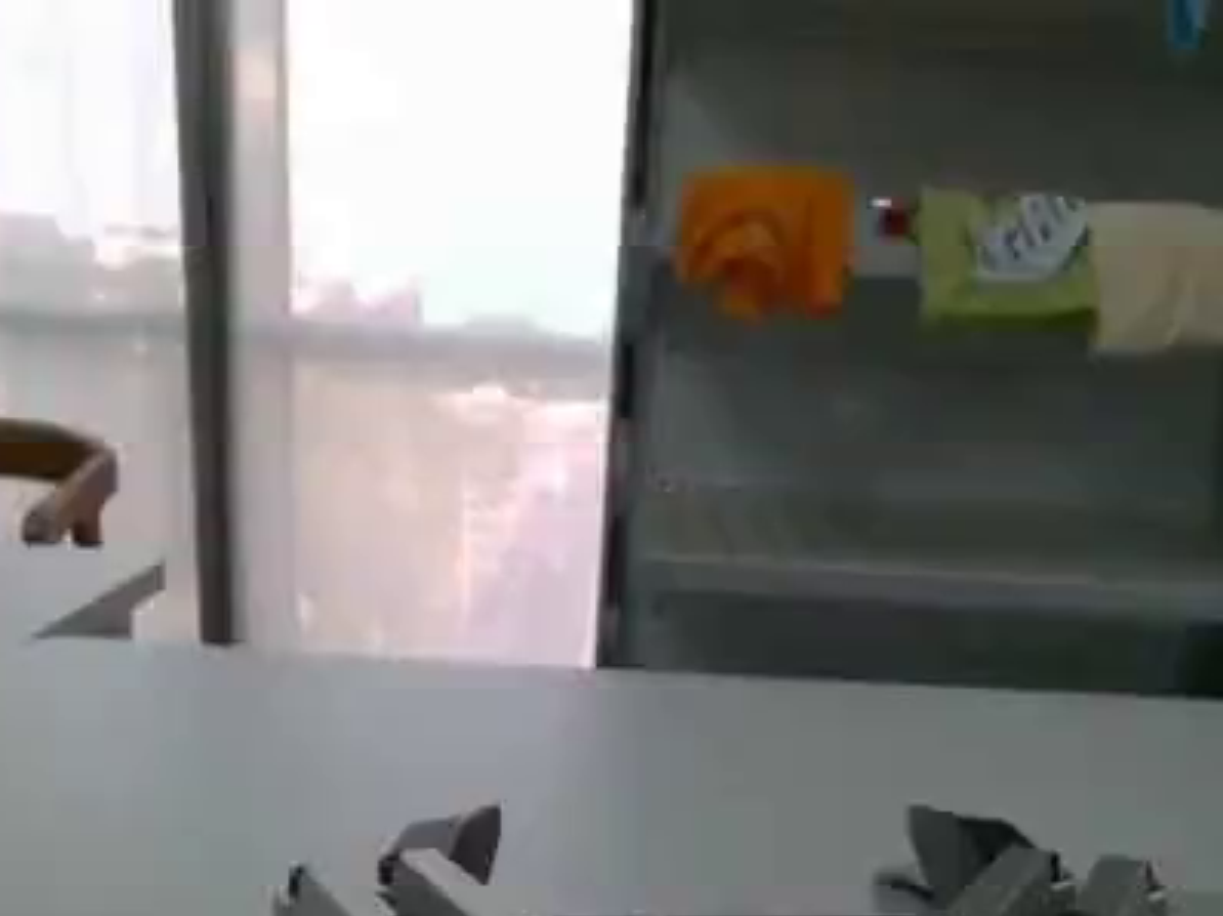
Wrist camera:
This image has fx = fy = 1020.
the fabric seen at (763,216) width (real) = 18.0 cm.
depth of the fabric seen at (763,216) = 106.7 cm.
